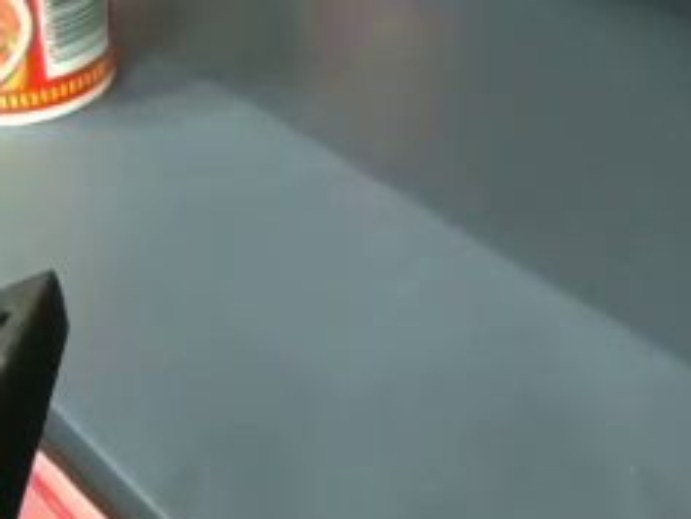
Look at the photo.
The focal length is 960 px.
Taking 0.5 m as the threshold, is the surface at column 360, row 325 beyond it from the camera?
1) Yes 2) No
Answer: 2
